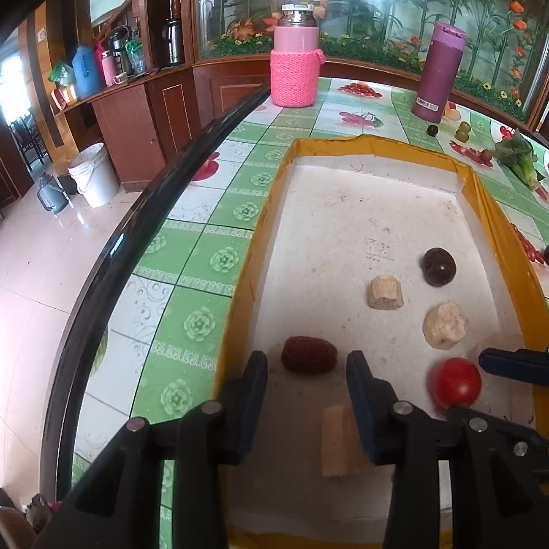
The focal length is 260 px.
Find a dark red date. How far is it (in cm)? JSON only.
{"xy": [308, 359], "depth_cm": 12.8}
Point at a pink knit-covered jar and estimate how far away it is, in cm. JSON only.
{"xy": [294, 71], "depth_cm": 28.0}
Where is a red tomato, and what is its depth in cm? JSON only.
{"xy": [455, 382], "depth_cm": 11.9}
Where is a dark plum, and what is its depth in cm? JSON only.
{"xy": [439, 265], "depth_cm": 16.3}
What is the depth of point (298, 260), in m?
0.177
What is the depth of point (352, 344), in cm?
14.9
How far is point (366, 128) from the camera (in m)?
0.310
